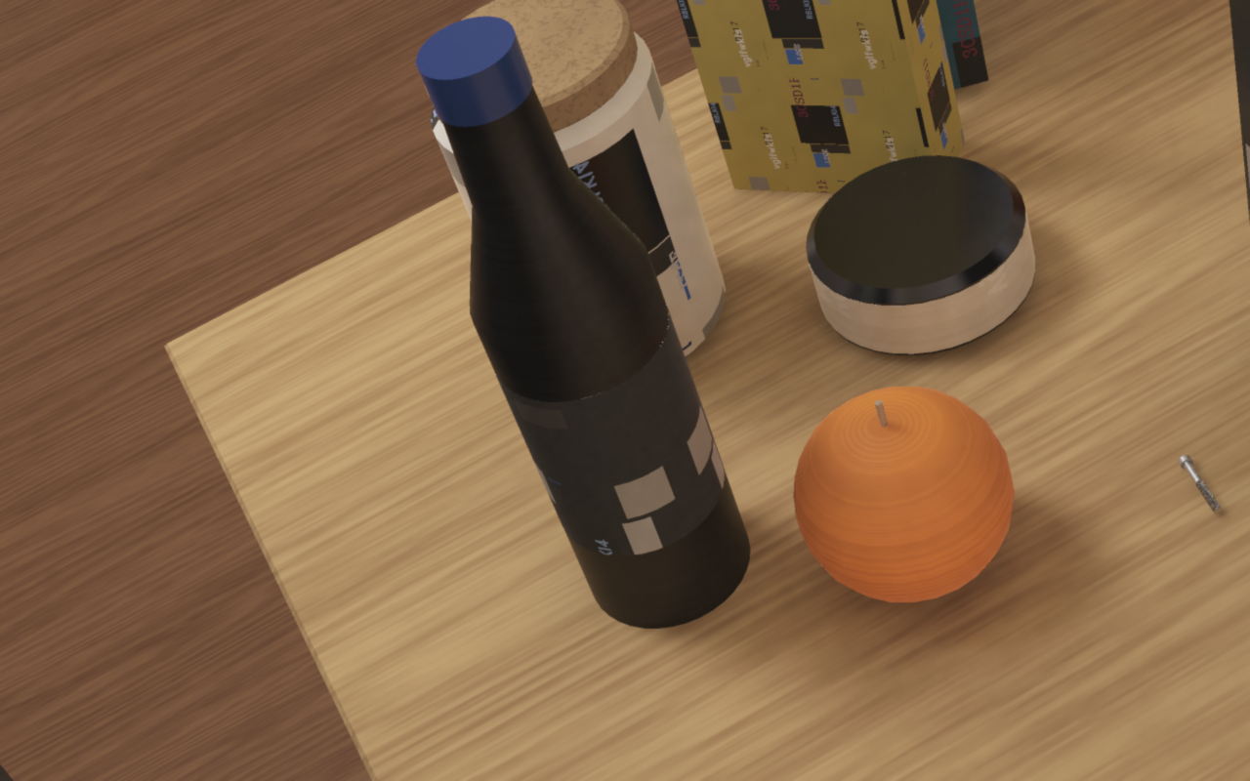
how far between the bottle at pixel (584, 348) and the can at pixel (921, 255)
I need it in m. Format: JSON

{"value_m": 0.190}

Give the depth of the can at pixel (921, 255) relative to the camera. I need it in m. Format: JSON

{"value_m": 0.777}

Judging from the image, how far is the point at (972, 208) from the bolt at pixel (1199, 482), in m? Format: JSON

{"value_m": 0.146}

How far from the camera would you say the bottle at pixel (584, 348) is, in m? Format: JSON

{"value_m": 0.638}

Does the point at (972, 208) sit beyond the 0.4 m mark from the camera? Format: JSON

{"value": true}

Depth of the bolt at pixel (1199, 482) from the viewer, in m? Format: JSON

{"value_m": 0.704}

